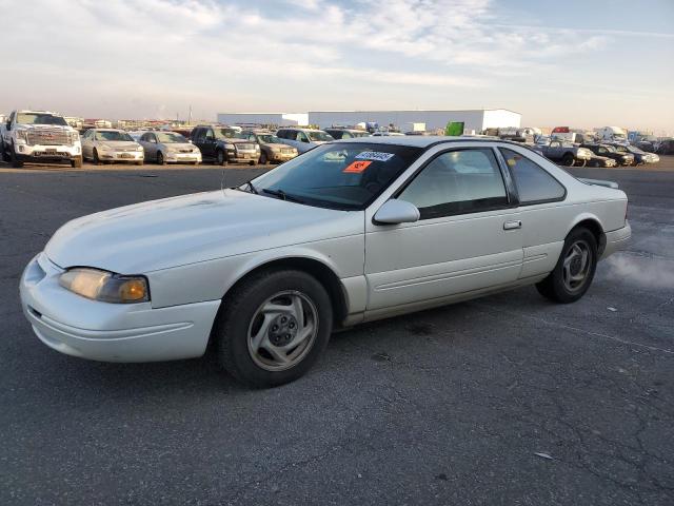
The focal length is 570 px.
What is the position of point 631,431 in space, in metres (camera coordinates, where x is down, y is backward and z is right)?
(0.93, -2.96, 1.54)

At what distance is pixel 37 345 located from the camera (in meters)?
3.74

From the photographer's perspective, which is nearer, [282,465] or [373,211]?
[282,465]

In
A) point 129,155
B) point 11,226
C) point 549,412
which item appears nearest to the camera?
point 549,412

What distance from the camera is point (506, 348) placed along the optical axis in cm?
404

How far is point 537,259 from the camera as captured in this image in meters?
4.58

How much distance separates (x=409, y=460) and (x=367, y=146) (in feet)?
8.12

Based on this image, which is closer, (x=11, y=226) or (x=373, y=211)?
(x=373, y=211)

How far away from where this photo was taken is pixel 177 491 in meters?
2.34

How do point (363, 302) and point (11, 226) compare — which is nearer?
point (363, 302)

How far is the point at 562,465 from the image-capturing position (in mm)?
2631

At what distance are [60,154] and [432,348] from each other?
1777 cm

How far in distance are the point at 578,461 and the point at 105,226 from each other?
2938mm

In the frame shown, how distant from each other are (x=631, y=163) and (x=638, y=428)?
38970 mm

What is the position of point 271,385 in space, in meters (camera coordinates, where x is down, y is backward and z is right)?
(0.76, -3.27, -0.38)

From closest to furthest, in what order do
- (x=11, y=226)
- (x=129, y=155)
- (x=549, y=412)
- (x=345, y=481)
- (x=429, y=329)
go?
(x=345, y=481)
(x=549, y=412)
(x=429, y=329)
(x=11, y=226)
(x=129, y=155)

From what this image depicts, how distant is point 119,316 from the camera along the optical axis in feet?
9.10

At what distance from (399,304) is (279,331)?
36.1 inches

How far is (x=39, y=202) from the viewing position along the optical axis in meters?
10.6

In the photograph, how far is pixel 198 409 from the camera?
3.02 m

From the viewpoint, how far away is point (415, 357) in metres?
3.81

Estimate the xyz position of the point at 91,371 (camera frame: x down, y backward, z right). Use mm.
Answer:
(710, -3395, -1474)

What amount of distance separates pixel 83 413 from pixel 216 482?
37.5 inches
